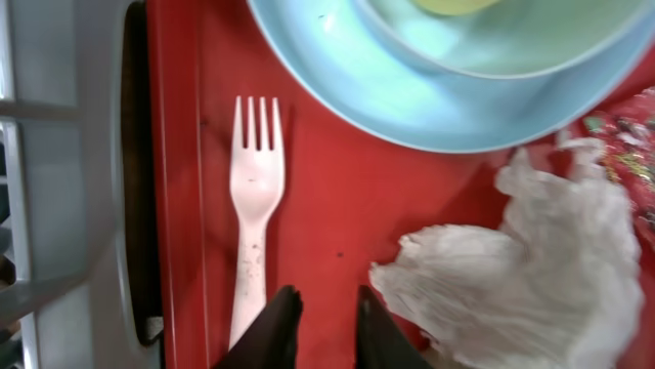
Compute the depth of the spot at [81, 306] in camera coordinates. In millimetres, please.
Roughly 111 mm from the viewpoint.
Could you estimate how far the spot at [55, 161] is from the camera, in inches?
Roughly 4.0 in.
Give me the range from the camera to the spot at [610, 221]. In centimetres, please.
Maybe 14.9 cm.
